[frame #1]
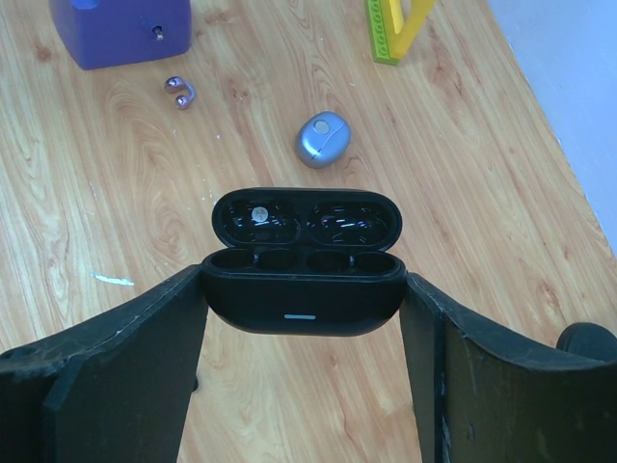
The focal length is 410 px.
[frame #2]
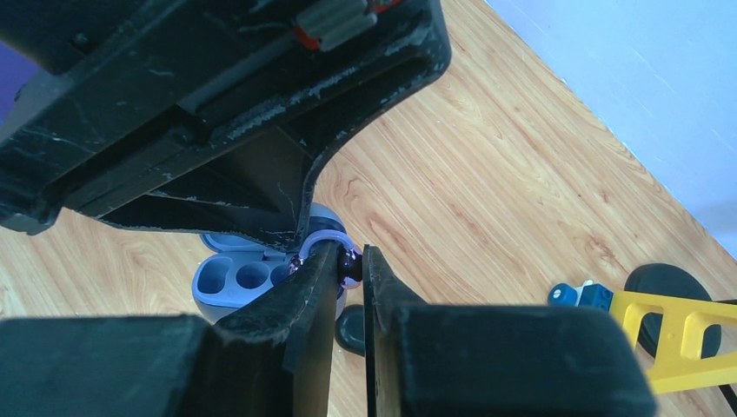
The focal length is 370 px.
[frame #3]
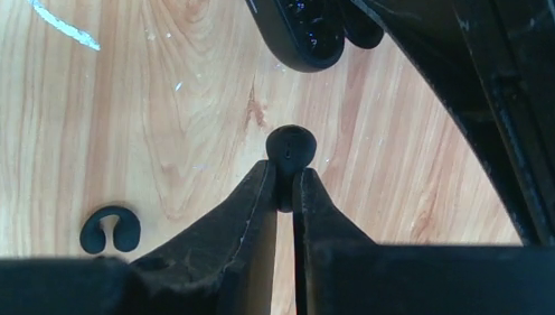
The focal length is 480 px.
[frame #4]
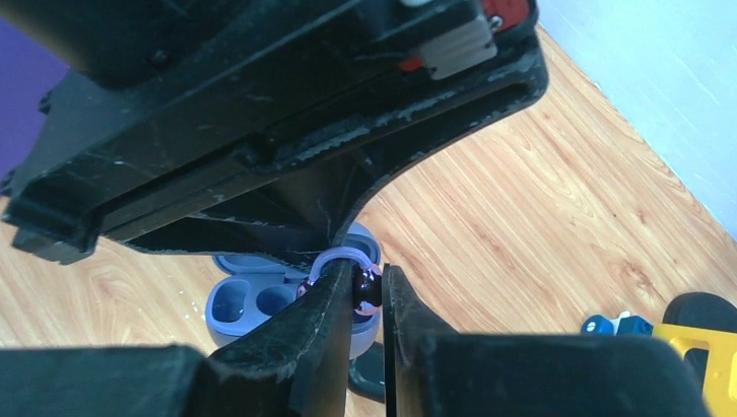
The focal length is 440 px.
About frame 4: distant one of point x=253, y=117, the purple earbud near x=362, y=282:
the purple earbud near x=362, y=282
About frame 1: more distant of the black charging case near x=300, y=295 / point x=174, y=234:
point x=174, y=234
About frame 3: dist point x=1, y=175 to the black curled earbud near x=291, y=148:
136 millimeters
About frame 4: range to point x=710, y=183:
471 millimeters
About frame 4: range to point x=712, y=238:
472 millimeters
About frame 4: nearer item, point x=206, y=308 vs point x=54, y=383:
point x=54, y=383
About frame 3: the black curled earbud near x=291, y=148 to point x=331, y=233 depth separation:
53 millimeters
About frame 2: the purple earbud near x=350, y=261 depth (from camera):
140 millimeters
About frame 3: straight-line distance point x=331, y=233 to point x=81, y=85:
156 millimeters
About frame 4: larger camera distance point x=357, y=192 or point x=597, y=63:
point x=597, y=63
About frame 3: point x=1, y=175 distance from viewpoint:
208 millimeters
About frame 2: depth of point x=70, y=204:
88 millimeters
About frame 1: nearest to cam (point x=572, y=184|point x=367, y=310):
point x=367, y=310
